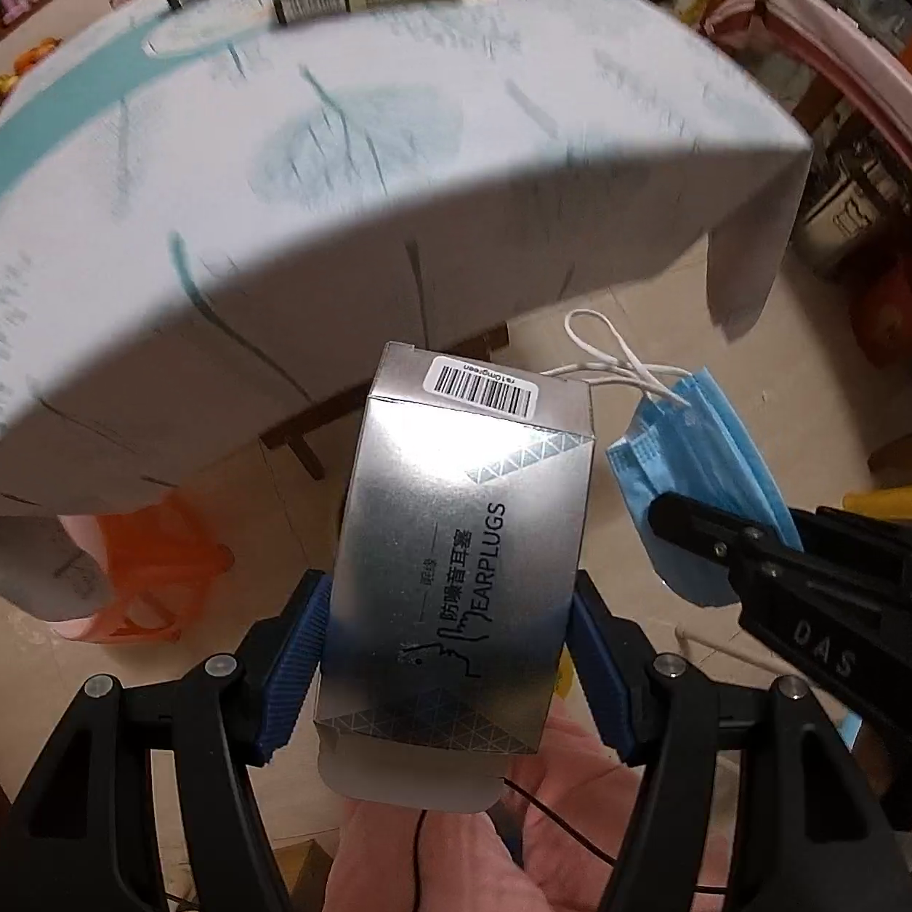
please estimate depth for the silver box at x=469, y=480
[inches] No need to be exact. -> 4 inches
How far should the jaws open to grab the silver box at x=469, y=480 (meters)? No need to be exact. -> 0.06 meters
